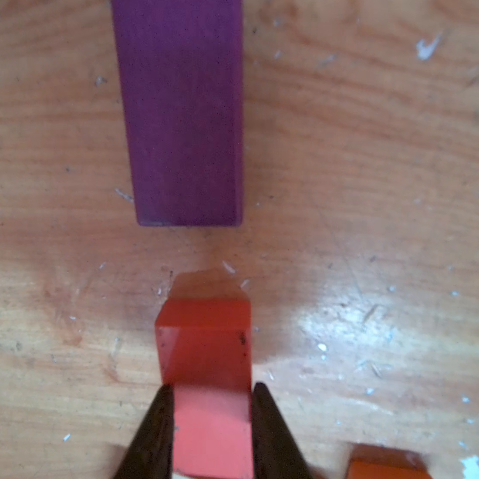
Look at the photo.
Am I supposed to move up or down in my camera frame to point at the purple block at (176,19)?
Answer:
up
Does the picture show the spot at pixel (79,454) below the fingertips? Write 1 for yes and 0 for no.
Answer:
1
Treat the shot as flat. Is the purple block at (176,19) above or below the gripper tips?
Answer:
above
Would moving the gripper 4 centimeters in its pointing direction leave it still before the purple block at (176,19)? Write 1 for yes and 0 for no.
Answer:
0
